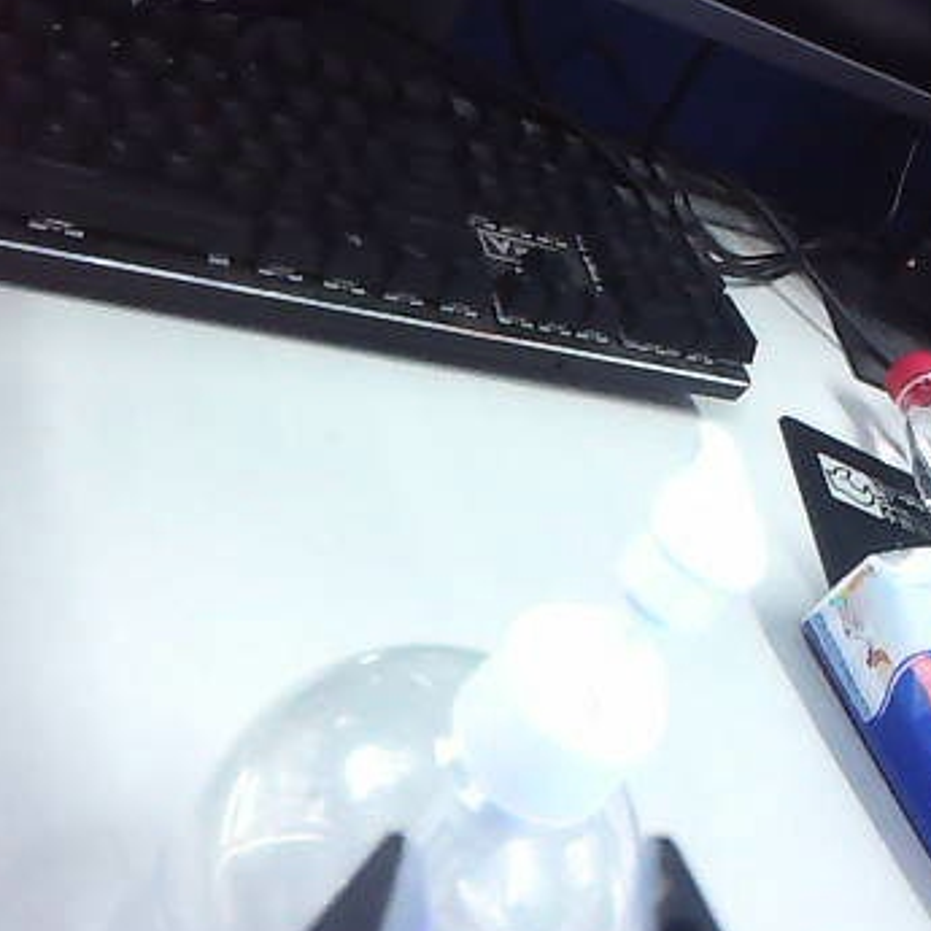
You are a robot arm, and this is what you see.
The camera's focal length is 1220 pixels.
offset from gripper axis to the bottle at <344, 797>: left 2in; down 3in
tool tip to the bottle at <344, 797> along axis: 3in
